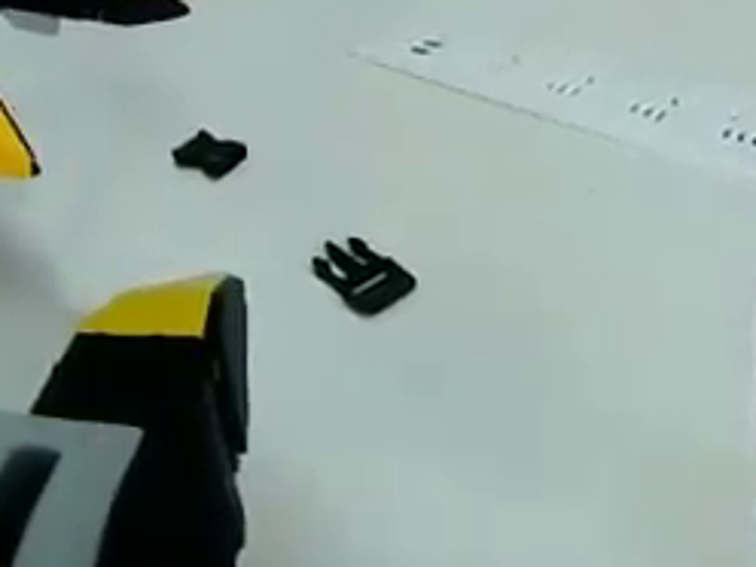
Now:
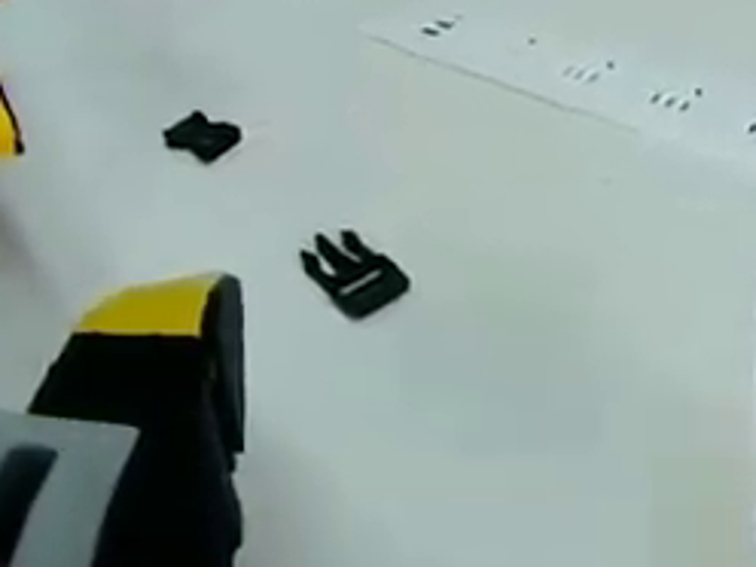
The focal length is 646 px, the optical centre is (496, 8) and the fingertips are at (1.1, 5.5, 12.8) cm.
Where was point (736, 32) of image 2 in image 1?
[710, 43]
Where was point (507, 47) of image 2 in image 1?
[492, 64]
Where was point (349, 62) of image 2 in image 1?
[342, 82]
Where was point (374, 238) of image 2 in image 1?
[379, 244]
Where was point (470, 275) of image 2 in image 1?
[470, 279]
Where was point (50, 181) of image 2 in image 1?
[64, 202]
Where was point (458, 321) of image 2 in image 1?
[460, 322]
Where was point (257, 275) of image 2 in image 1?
[260, 281]
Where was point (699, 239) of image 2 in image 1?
[685, 243]
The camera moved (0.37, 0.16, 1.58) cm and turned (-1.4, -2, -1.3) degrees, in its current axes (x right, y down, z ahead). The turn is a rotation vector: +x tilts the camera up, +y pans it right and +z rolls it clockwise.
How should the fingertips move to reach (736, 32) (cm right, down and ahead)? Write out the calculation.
Match in image 1: (710, 43)
Lens distortion: small
Without the rotation = (710, 43) rotated by (1.4, 2, 1.3) degrees = (734, 33)
Disparity in x = 734 - 736 = -2 px, too small to triangulate
Depth ≈ 30.6 cm
Right of the camera ≈ 12.0 cm
Down from the camera ≈ 1.2 cm
From the fingertips = (right, down, depth) - fingertips = (12.0, 1.2, 30.6) - (1.1, 5.5, 12.8) = (10.9, -4.3, 17.8) cm
Would the fingertips close on that exact spot? no
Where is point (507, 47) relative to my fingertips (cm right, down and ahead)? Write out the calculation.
Match in image 1: (492, 64)
Lens distortion: small
Without the rotation = (492, 64) rotated by (1.4, 2, 1.3) degrees = (513, 48)
Disparity in x = 513 - 507 = 6 px, too small to triangulate
Depth ≈ 29.9 cm
Right of the camera = (x - centre x) * depth / focal length = (507 - 496) * 29.9 / 646 = 0.5 cm
Down from the camera = (y - centre y) * depth / focal length = (47 - 8) * 29.9 / 646 = 1.8 cm
From the fingertips = (right, down, depth) - fingertips = (0.5, 1.8, 29.9) - (1.1, 5.5, 12.8) = (-0.6, -3.7, 17.1) cm
Would the fingertips close on that exact spot? no
